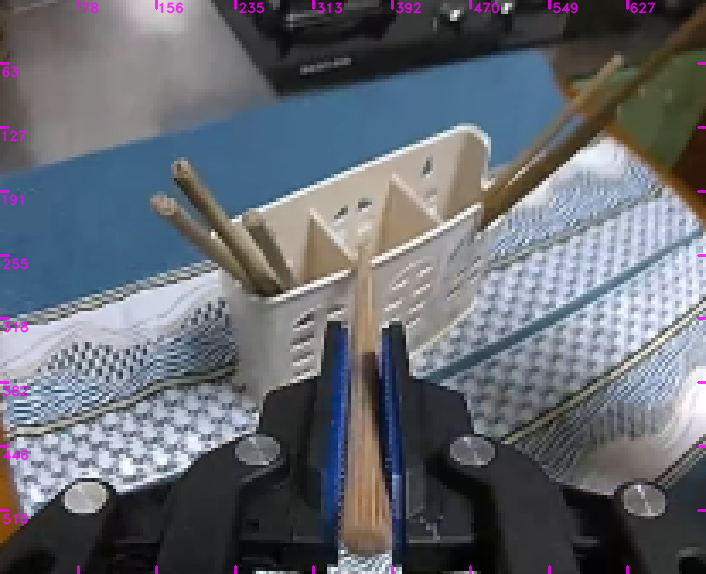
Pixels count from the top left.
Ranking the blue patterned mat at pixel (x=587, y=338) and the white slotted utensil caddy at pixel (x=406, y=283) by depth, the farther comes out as the blue patterned mat.
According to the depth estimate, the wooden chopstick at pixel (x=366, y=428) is 97 mm from the camera.
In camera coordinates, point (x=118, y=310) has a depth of 424 mm.
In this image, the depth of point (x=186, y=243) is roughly 468 mm.
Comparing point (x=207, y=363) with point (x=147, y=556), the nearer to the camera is point (x=147, y=556).
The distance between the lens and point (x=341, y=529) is 79 mm.
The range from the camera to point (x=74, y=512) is 69 mm.
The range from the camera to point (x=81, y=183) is 484 mm.
